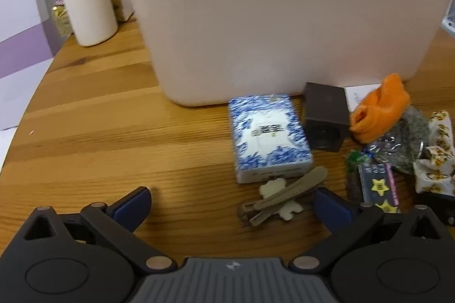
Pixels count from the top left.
Input: To protect a centred gripper from the dark brown box at <327, 119>, on which side should a bumper pad go, right or left?
Output: Right
Input: Suppose another picture is butted against this photo's right edge. Is the floral cloth at <438, 152> nearer that shared border than the opposite edge?
Output: Yes
